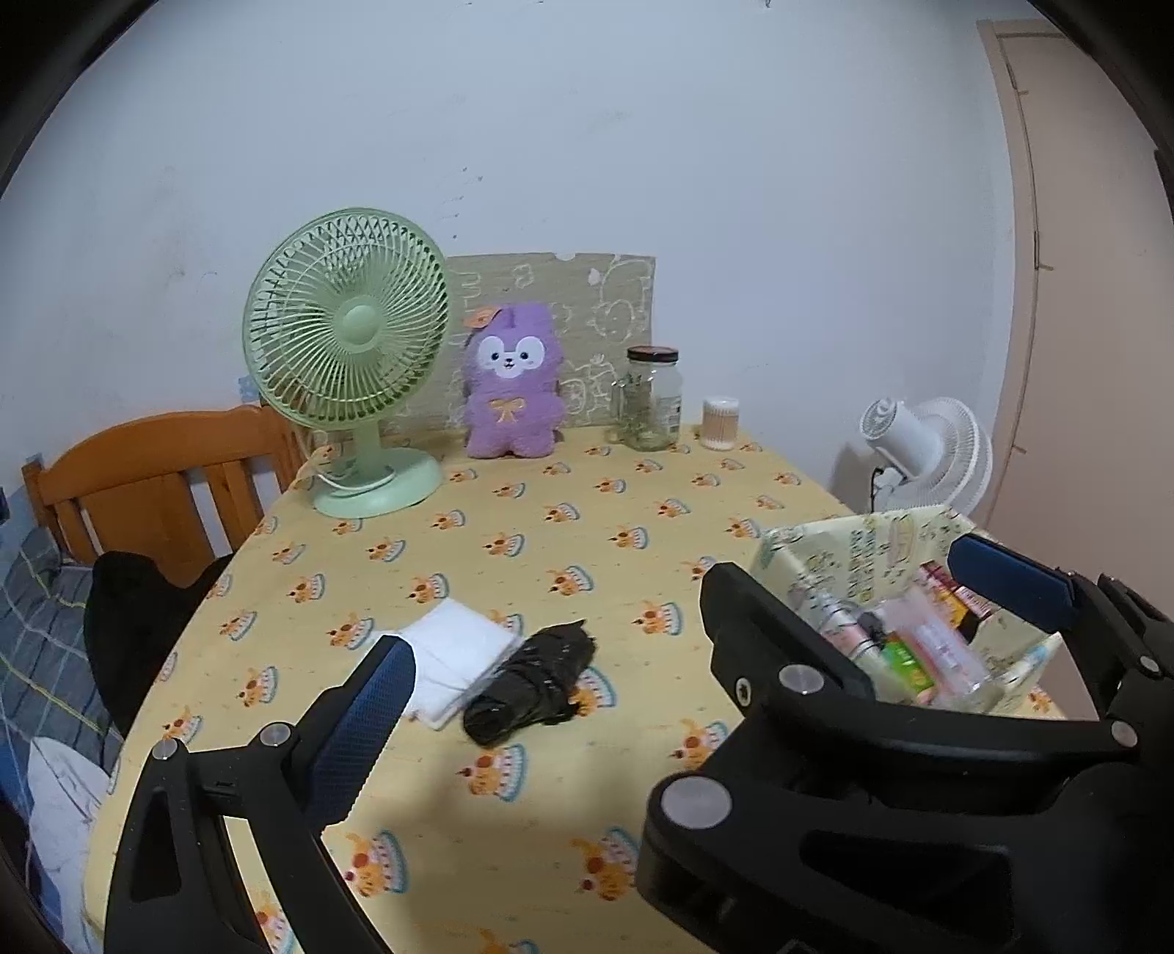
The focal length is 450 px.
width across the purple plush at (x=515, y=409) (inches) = 4.9
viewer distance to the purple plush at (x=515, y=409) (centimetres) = 56.9
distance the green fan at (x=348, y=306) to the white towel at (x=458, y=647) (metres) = 0.301
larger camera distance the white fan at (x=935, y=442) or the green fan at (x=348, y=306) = white fan
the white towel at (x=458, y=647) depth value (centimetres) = 26.4
